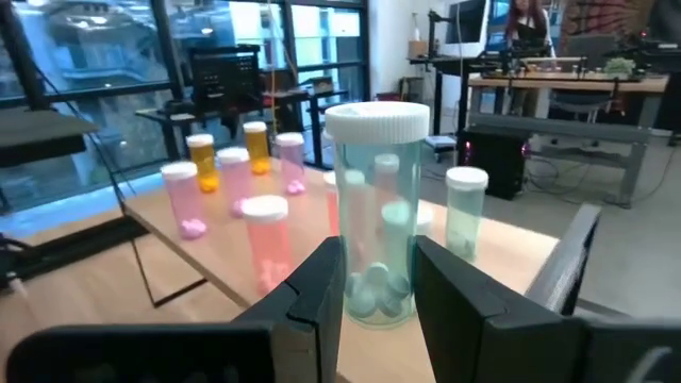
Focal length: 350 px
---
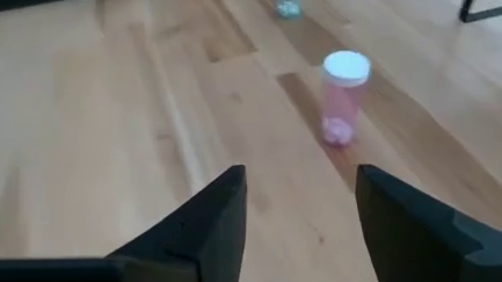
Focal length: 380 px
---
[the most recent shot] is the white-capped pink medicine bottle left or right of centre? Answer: right
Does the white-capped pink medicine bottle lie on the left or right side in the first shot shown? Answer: left
